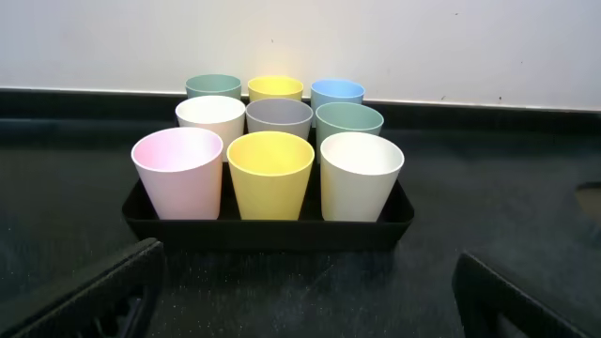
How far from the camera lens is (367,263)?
11.12 inches

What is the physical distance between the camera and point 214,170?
0.268 m

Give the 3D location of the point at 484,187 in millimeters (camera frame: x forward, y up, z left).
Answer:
(393, -23, -247)

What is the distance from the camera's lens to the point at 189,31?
0.439 m

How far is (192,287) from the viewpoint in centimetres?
25.1

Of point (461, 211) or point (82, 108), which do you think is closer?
point (461, 211)

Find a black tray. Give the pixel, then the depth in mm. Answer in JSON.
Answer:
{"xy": [268, 233], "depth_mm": 268}

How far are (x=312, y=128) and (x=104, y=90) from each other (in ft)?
1.126

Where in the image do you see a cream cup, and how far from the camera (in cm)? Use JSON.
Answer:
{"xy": [360, 176], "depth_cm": 24.7}

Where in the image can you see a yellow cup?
[270,173]

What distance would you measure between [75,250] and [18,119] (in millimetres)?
344

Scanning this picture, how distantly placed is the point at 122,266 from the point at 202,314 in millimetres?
178

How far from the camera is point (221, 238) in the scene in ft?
0.887

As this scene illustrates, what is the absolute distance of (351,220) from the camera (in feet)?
0.926

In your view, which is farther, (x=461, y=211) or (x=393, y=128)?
(x=393, y=128)

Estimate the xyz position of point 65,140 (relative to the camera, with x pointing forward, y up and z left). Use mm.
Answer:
(436, 43, 331)

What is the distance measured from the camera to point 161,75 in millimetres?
472

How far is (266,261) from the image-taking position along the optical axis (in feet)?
0.911

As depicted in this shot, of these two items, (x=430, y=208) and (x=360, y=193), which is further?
(x=430, y=208)

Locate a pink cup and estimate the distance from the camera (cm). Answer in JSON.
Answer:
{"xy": [178, 173], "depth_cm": 23.8}

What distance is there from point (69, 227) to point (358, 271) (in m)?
0.284
